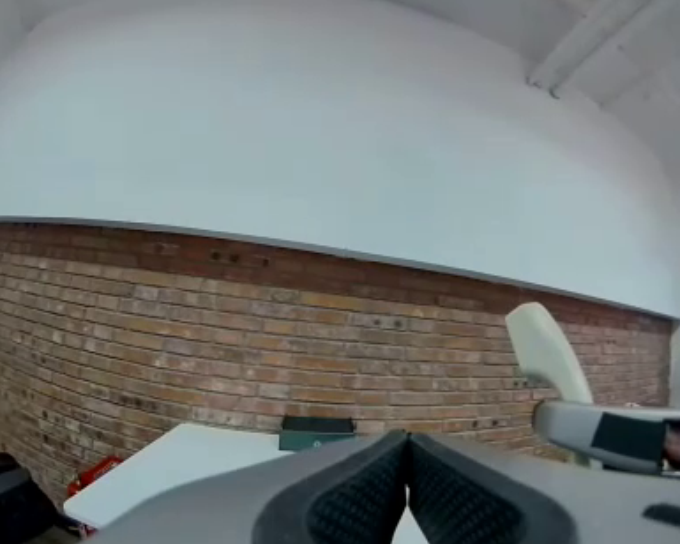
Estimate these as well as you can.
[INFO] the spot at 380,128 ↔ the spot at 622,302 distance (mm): 1629
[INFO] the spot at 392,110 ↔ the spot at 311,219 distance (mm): 640
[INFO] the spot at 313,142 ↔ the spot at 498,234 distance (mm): 845
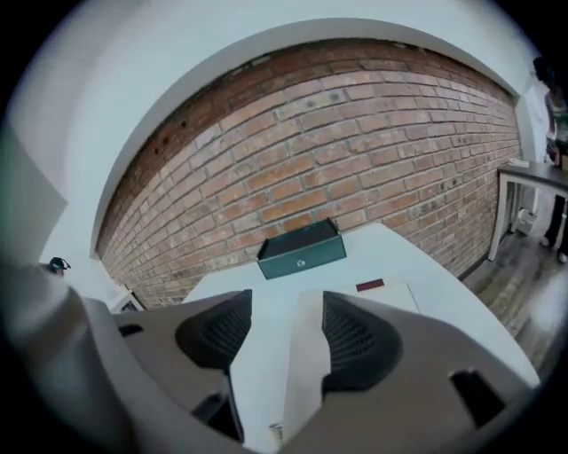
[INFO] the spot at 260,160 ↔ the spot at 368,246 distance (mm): 430
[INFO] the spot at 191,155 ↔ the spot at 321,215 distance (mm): 548
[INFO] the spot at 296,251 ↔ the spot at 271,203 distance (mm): 198
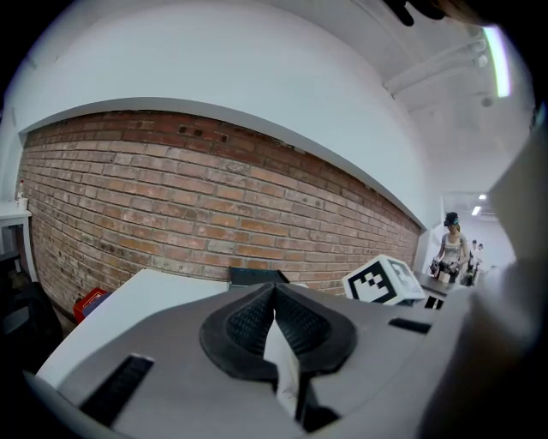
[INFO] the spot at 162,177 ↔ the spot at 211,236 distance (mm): 330
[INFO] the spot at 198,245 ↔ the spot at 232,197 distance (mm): 254
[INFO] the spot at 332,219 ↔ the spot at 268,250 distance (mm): 422
